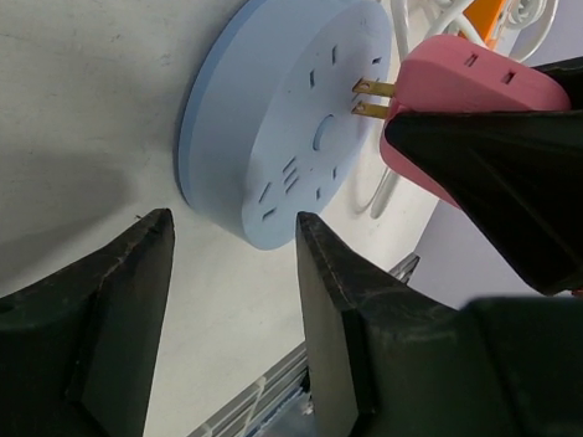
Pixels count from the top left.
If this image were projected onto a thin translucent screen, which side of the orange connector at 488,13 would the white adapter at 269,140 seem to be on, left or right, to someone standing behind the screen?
Right
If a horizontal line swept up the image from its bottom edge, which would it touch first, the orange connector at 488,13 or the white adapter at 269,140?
The white adapter
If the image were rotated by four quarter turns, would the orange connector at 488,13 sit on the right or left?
Right
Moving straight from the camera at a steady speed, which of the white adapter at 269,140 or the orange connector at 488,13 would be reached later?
The orange connector
